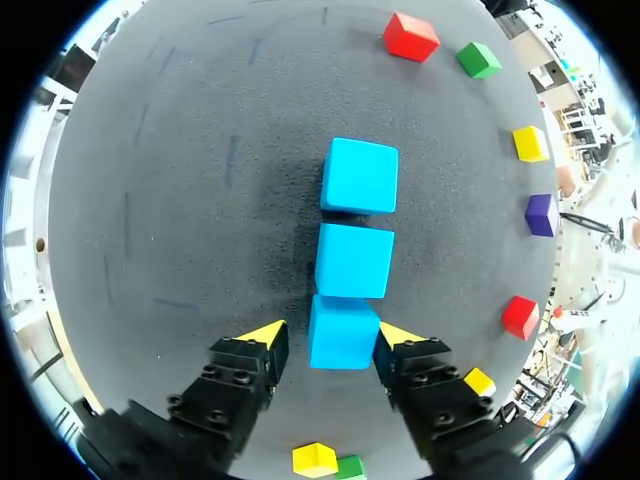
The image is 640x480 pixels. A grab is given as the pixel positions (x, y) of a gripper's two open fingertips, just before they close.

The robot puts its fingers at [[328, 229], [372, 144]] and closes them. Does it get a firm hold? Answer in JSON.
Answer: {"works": false, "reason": "blocked"}

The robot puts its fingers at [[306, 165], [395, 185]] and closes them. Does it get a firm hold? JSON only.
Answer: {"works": true}

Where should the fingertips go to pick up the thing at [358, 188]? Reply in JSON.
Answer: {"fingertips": [[300, 176], [397, 192]]}

